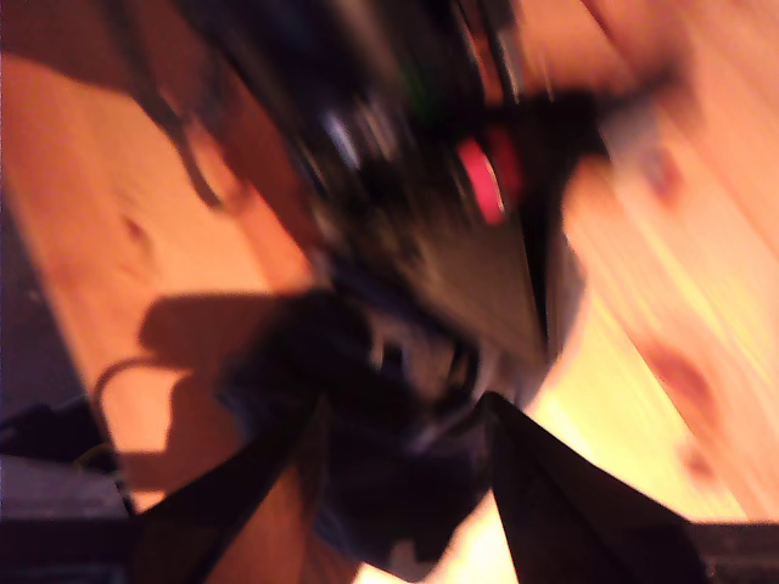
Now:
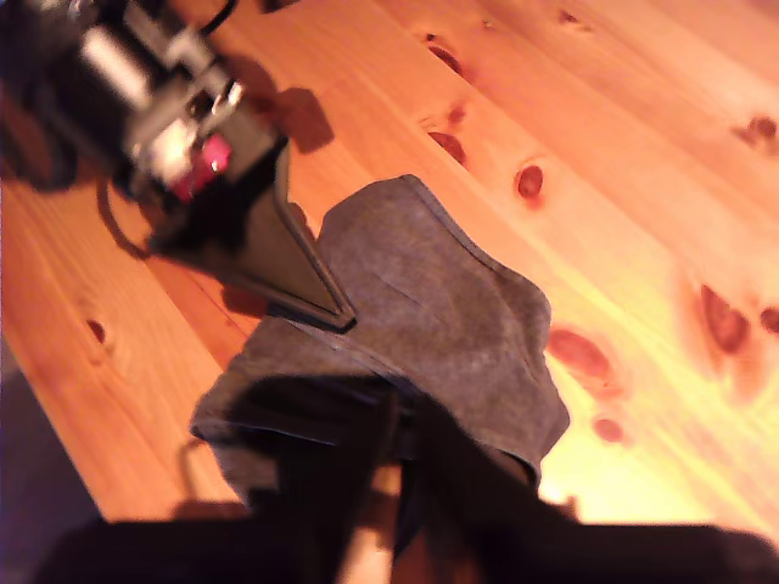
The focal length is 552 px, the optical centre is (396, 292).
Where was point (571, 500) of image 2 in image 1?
hidden
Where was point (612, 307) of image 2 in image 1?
[728, 336]
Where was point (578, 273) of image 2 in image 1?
[698, 289]
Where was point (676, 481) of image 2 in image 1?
hidden
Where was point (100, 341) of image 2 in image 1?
[136, 244]
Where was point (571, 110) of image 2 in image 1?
[719, 101]
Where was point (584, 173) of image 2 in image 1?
[723, 177]
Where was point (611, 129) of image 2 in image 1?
[758, 134]
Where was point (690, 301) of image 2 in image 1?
out of view
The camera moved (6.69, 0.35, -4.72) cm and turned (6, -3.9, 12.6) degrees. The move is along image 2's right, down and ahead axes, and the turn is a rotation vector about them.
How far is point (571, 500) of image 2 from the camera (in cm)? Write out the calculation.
In image 1: hidden, so can't triangulate
Depth by eye ≈ 27.5 cm
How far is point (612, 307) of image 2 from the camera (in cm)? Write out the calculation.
In image 1: (728, 336)
Lens distortion: small
Corrected for the turn = (728, 336) rotated by (-6, 3.9, -12.6) degrees = (792, 316)
Disparity in x = 792 - 612 = 180 px
Pixels from centre = 792 - 396 = 396 px
Depth = (focal length × move right - pixels from centre × move ahead) / disparity = (552 × 6.69 - 396 × (-4.72)) / 180 = (3692.88 - (-1869.12)) / 180 = 5562 / 180 = 30.9 cm
